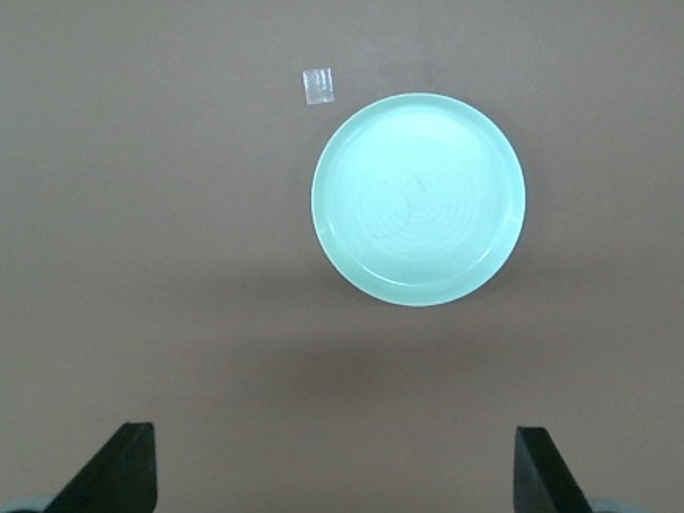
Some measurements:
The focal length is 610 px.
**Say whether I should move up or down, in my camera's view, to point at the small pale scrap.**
up

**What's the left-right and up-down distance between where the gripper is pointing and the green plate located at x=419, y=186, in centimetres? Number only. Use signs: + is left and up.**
[-4.8, +5.0]

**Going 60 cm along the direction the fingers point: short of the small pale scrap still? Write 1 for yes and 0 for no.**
0

